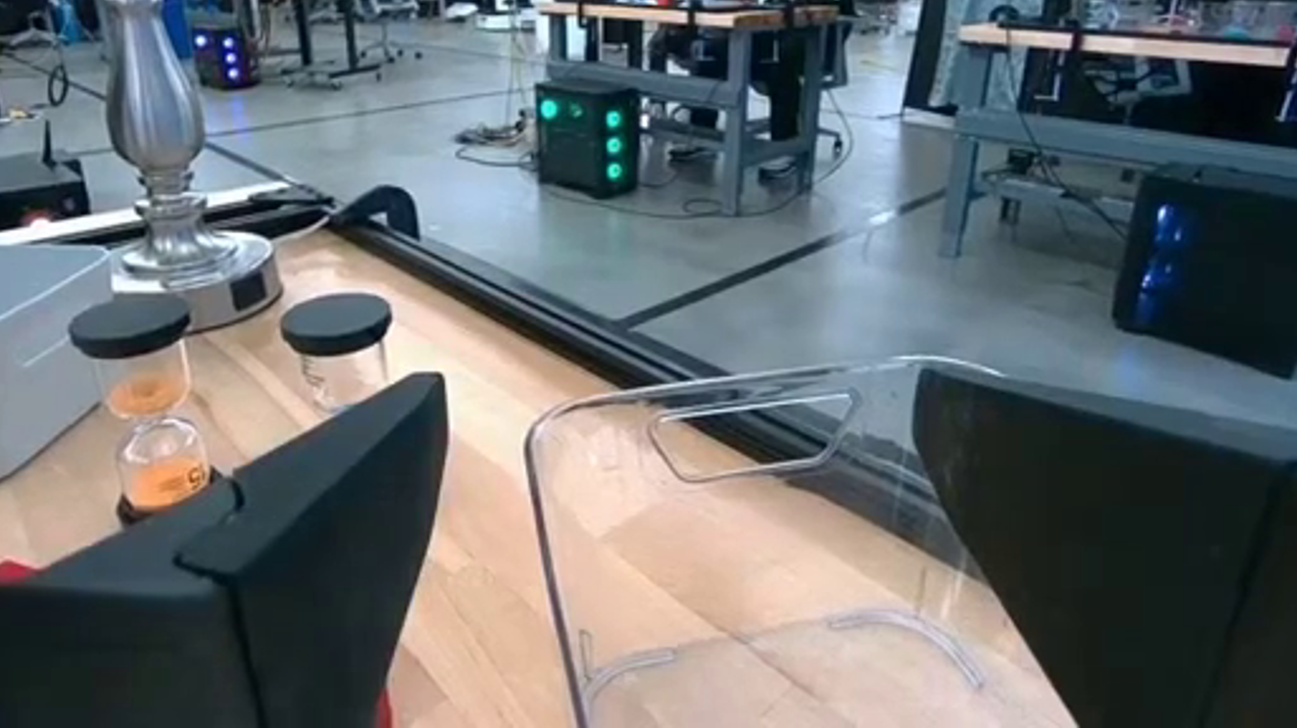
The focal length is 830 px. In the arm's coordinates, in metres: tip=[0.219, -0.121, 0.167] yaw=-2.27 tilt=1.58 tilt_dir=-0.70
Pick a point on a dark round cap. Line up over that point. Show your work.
Dark round cap: at (137, 324)
Spot straight below the gripper: below the picture
Error right in the picture ≈ -0.211 m
Error up in the picture ≈ 0.218 m
Picture right, in the arm's axes = (cos(yaw), sin(yaw)) = (cos(-2.27), sin(-2.27)) = (-0.644, -0.765)
Picture up, in the arm's axes = (-sin(yaw), cos(yaw)) = (0.765, -0.644)
Move = error right × picture right + error up × picture up = -0.211 × (-0.644, -0.765) + 0.218 × (0.765, -0.644) = (0.303, 0.021) m
Target = tip + move = (0.219, -0.121) + (0.303, 0.021) = (0.522, -0.100) m
Length of the move = √(0.303² + 0.021²) = 0.304 m
Lined up to begin with (within 0.02 m)? 0.304 ≥ 0.02, so no
